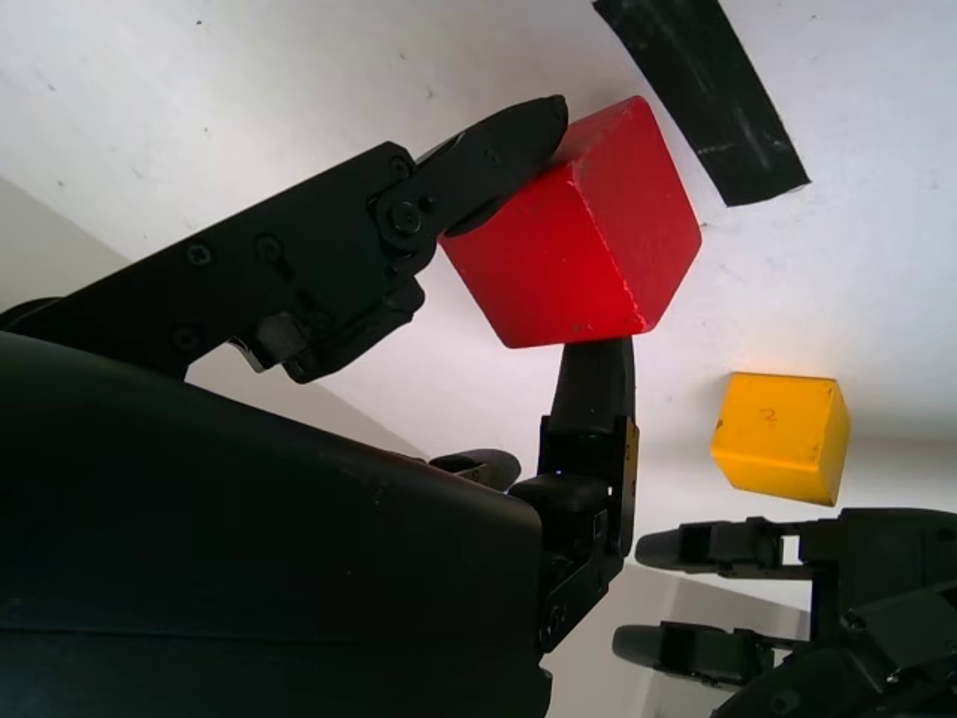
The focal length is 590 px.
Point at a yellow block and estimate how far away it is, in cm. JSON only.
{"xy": [779, 445], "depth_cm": 26.6}
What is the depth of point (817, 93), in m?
0.162
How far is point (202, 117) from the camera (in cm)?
30.2
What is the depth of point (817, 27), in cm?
14.7
